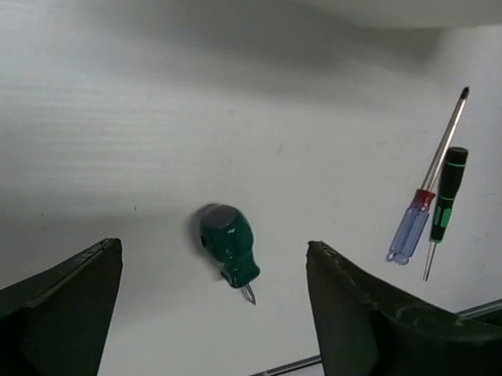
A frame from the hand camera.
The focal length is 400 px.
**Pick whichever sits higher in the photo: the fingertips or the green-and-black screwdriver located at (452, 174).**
the green-and-black screwdriver located at (452, 174)

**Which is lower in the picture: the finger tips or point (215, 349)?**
point (215, 349)

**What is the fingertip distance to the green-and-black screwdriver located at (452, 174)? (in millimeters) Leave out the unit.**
318

